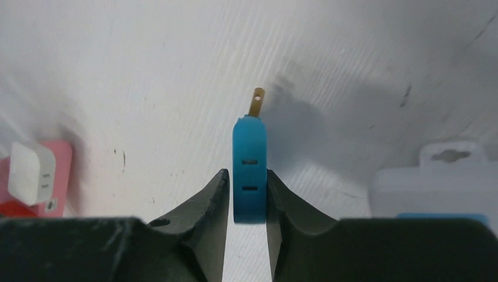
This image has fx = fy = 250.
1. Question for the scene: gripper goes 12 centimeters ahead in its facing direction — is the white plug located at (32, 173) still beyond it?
no
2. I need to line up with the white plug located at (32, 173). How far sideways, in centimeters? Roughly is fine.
left: 23 centimeters
